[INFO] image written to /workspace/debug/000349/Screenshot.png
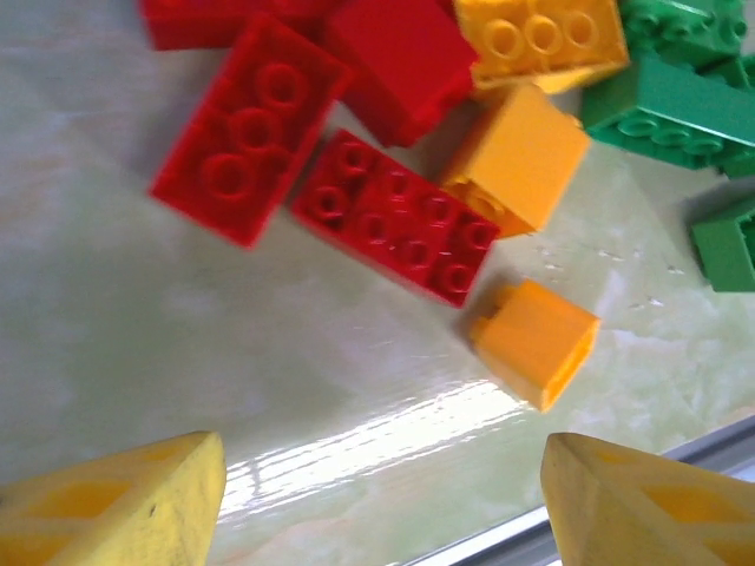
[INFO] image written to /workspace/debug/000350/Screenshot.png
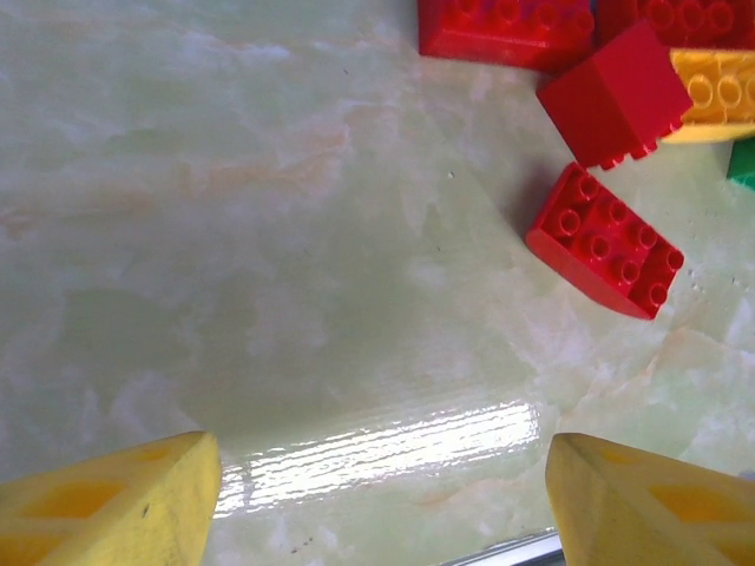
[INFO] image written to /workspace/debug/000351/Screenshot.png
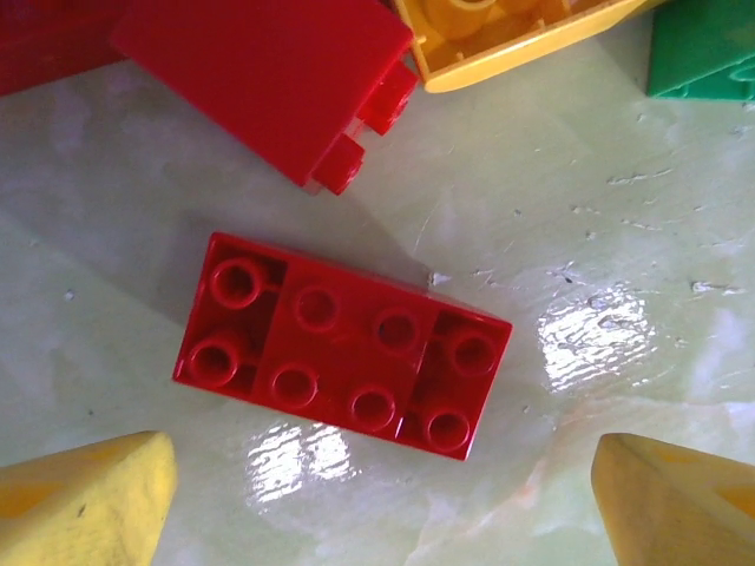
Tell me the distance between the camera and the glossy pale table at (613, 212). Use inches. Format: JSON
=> {"value_in": 4.5}
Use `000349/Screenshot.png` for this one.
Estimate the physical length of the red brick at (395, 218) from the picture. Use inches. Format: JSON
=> {"value_in": 2.5}
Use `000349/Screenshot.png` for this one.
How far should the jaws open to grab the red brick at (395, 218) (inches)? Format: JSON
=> {"value_in": 1.3}
